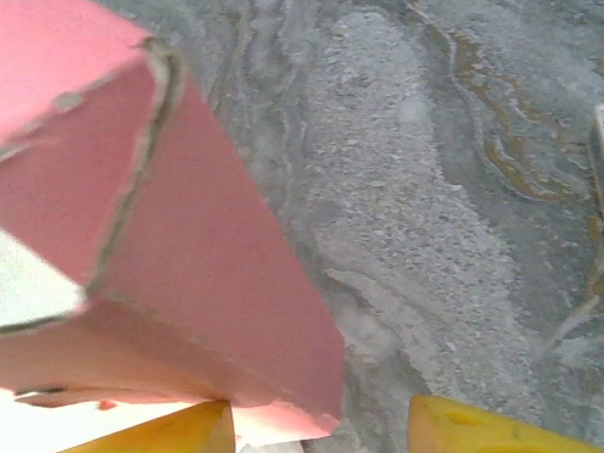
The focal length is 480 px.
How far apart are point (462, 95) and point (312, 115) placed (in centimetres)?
6.3

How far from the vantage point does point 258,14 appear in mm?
243

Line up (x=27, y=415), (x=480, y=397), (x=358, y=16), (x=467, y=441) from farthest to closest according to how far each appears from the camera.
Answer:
1. (x=358, y=16)
2. (x=27, y=415)
3. (x=480, y=397)
4. (x=467, y=441)

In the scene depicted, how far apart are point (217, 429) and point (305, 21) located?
0.662 ft

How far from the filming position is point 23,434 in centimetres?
19.2

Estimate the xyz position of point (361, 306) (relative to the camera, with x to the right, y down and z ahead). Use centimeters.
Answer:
(2.1, 2.9, 16.9)

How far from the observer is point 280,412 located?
4.13 inches

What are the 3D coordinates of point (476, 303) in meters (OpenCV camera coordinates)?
(0.059, 0.026, 0.157)

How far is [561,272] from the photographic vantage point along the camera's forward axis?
6.01 inches

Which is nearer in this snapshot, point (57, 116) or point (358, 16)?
point (57, 116)

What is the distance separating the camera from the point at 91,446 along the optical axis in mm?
72

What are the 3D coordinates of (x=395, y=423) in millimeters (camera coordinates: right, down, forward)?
(30, 64, 151)

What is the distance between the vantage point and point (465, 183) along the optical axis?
0.573 ft

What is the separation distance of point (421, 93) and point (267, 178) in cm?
7.3

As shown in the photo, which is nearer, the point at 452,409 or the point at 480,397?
the point at 452,409

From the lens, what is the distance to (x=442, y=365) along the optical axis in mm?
153

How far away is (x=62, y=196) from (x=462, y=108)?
17.0 centimetres

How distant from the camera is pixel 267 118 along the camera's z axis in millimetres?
215

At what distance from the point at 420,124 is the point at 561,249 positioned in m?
0.071

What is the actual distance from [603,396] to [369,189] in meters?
0.104

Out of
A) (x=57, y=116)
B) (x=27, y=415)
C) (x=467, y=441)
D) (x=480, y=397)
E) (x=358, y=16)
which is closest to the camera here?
(x=57, y=116)

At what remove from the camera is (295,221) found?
19.1 centimetres
